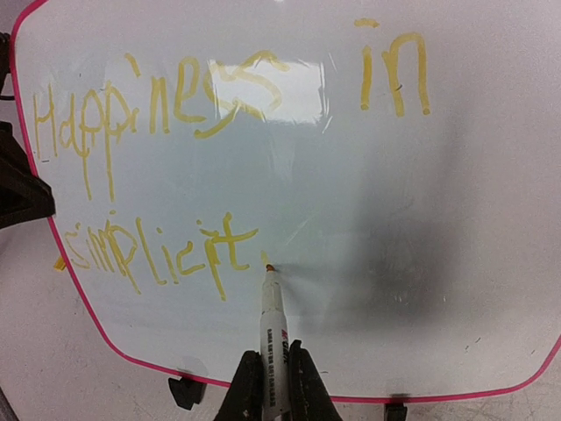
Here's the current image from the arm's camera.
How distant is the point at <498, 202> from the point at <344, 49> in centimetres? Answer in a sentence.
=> Measured point to point, the point at <344, 49> and the point at <498, 202> are 8.9 cm apart.
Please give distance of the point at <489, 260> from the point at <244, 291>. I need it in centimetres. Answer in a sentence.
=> The vector from the point at <489, 260> to the point at <244, 291> has a length of 12.2 cm.
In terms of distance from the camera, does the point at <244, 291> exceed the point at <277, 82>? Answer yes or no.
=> yes
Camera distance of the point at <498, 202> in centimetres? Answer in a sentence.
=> Along the camera's viewing axis, the point at <498, 202> is 10.4 cm out.
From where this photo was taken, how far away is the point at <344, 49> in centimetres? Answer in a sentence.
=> Relative to the camera, the point at <344, 49> sits at a depth of 9.7 cm.
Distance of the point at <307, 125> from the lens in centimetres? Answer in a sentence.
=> The photo places the point at <307, 125> at a depth of 11.2 cm.
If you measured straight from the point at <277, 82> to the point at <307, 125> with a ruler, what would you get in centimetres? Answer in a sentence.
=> A straight line from the point at <277, 82> to the point at <307, 125> would be 2.0 cm long.
